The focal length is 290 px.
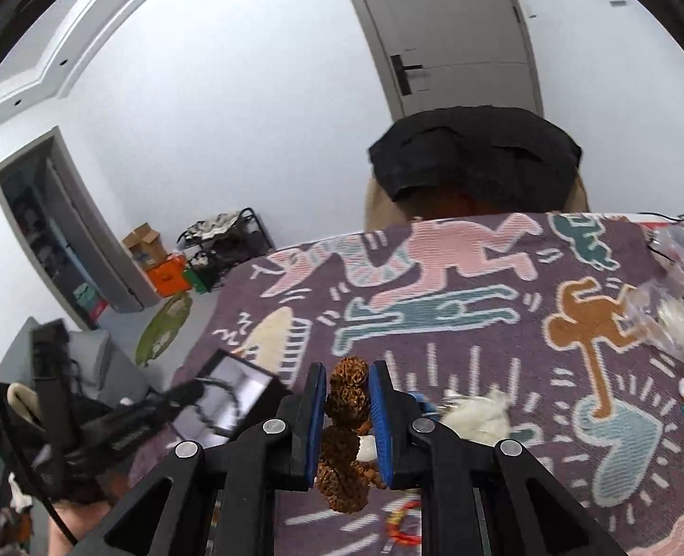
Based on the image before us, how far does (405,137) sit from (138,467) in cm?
78.0

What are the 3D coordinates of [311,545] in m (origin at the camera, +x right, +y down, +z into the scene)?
(-0.028, 0.227, 0.166)

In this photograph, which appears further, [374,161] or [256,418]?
[374,161]

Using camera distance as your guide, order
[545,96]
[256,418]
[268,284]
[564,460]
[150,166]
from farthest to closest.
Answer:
[150,166] → [545,96] → [268,284] → [256,418] → [564,460]

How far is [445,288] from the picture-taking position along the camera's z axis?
0.362 m

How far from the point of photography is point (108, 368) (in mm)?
1066

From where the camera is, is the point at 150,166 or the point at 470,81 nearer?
the point at 470,81

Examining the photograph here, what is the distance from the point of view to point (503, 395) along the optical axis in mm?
227

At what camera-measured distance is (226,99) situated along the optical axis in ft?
4.635

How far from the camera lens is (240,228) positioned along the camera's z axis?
1.783 m

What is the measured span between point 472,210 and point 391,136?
0.252 meters

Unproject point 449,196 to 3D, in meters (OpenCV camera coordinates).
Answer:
(0.229, -0.179, 0.576)

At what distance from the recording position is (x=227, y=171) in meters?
1.721

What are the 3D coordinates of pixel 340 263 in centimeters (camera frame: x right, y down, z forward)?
(-0.3, -2.4, 47.6)

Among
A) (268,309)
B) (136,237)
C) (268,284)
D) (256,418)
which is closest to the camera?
(256,418)

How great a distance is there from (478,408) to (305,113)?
5.408ft

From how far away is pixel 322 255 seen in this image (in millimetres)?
491

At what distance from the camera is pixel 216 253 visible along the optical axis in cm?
188.7

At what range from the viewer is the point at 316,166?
1.650 m

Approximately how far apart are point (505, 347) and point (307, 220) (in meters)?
1.742

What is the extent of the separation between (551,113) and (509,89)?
267 mm

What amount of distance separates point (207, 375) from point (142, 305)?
9.344 ft

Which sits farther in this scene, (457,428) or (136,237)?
(136,237)
